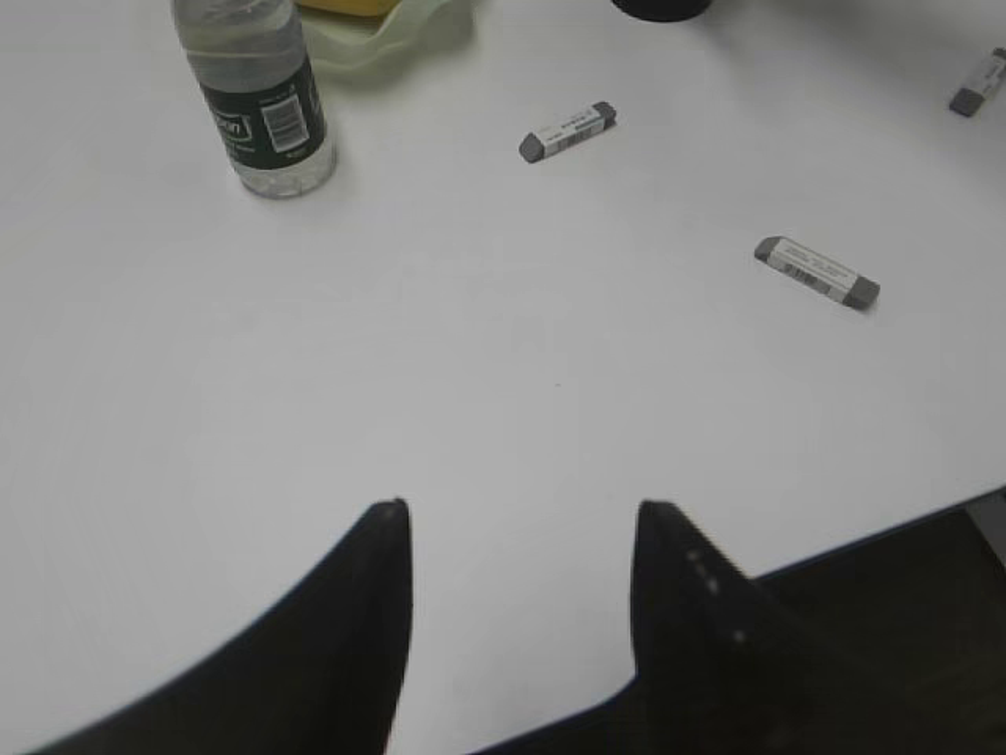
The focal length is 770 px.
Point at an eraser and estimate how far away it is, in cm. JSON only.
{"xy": [780, 252], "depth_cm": 42.0}
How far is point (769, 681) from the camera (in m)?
0.07
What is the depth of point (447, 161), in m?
0.47
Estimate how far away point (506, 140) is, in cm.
48.2
